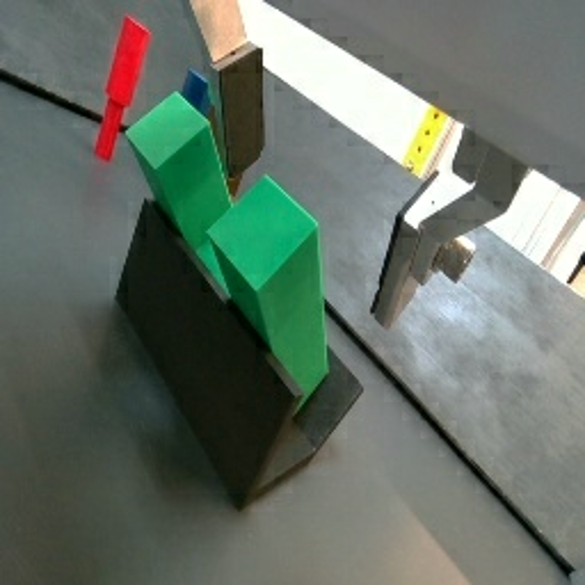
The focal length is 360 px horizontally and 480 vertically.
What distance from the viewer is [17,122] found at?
297mm

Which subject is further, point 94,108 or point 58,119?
point 94,108

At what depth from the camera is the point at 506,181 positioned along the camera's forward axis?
0.082 metres

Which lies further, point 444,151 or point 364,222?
point 444,151

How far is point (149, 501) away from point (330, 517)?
0.290ft

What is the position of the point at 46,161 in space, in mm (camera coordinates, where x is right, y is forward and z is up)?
(-188, 278, 79)

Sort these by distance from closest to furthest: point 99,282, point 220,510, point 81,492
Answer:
point 81,492
point 220,510
point 99,282

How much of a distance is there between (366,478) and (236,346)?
0.381ft

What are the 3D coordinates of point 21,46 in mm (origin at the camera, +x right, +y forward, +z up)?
(-263, 354, 186)

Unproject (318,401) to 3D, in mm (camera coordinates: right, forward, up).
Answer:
(19, 207, -46)

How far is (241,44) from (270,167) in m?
0.363

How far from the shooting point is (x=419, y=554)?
0.634ft

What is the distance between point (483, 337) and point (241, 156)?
0.303 meters

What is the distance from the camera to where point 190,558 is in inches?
4.92

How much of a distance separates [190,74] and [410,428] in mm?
273

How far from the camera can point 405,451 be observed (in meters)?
0.268

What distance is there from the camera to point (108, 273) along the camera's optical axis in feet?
0.719

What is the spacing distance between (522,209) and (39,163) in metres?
0.549

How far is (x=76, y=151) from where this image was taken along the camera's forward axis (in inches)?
12.69

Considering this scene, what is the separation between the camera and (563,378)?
33.3 centimetres

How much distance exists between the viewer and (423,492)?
24.1cm

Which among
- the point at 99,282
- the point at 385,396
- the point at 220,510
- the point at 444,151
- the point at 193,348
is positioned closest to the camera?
the point at 220,510

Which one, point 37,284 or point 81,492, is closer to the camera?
point 81,492
